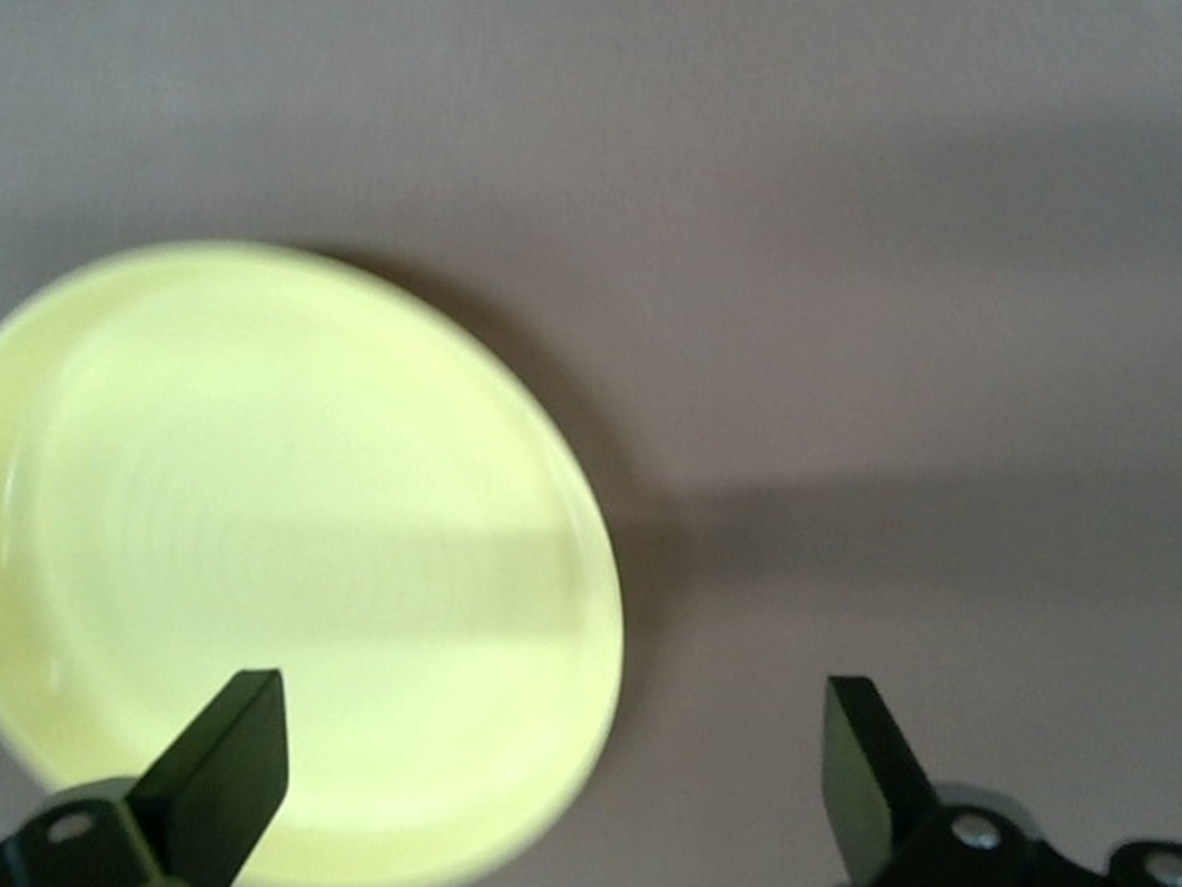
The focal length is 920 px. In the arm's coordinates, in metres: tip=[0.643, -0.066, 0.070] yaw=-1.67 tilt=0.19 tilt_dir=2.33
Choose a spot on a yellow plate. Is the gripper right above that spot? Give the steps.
Yellow plate: pixel (268, 552)
Spot straight below the gripper: (607, 551)
Error right in the image ≈ -0.092 m
Error up in the image ≈ -0.009 m
Image right, in the arm's axes = (cos(yaw), sin(yaw)) = (cos(-1.67), sin(-1.67)) = (-0.099, -0.995)
Image up, in the arm's axes = (-sin(yaw), cos(yaw)) = (0.995, -0.099)
Move = error right × image right + error up × image up = -0.092 × (-0.099, -0.995) + (-0.009) × (0.995, -0.099) = (0.000, 0.092) m
Goal = tip + move = (0.643, -0.066) + (0.000, 0.092) = (0.643, 0.026) m
Length of the move = √(0.000² + 0.092²) = 0.092 m
Lined up (within 0.02 m)? 0.092 ≥ 0.02, so no
